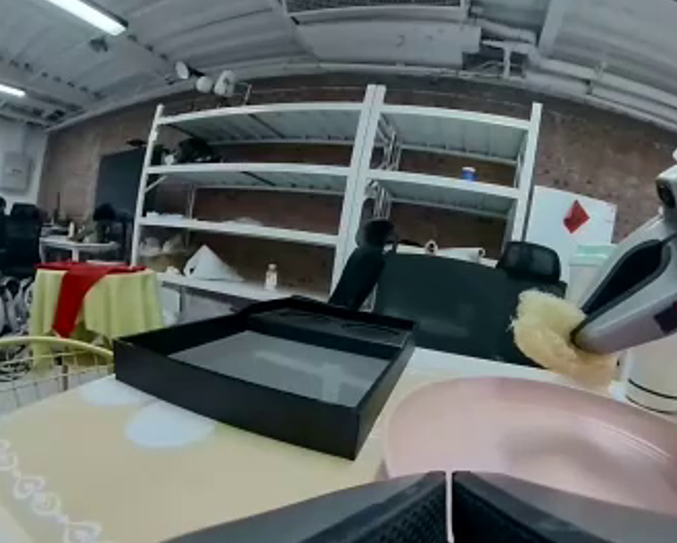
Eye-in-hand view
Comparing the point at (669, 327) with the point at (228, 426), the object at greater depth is the point at (228, 426).
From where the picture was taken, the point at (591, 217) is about 137.7 centimetres away.
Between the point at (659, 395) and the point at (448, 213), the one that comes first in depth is the point at (659, 395).
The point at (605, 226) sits 134.0 centimetres from the camera.
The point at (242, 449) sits 18.2 centimetres from the camera.
